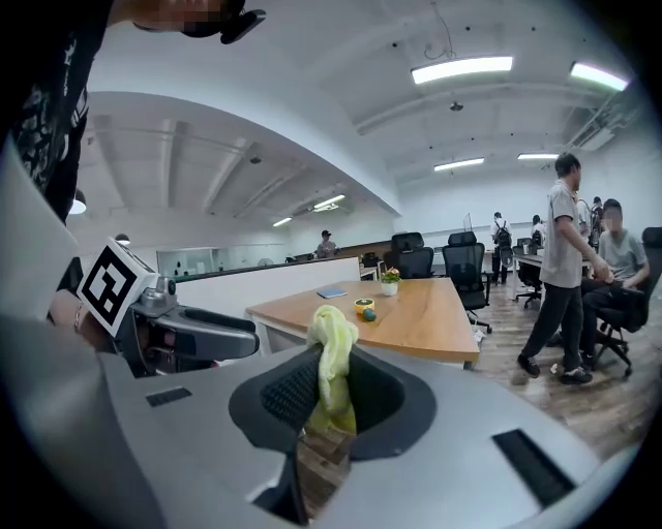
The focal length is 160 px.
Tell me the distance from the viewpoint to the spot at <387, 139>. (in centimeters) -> 293.7
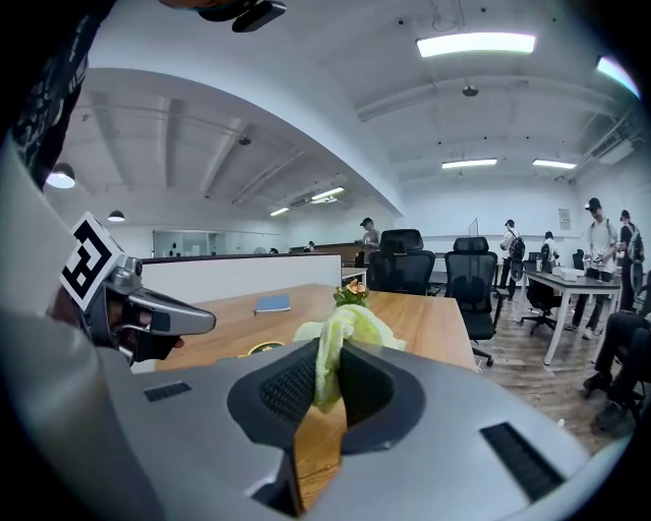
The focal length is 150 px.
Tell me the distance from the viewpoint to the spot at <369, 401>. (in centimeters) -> 6.5
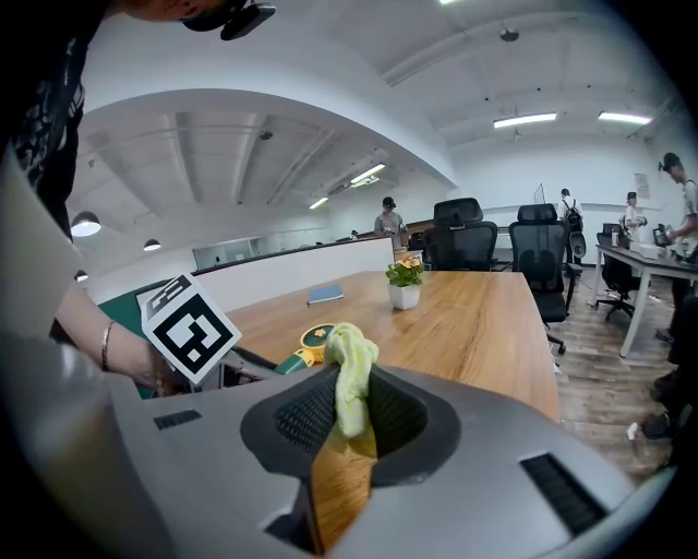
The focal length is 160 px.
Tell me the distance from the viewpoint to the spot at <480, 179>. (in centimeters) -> 313.8
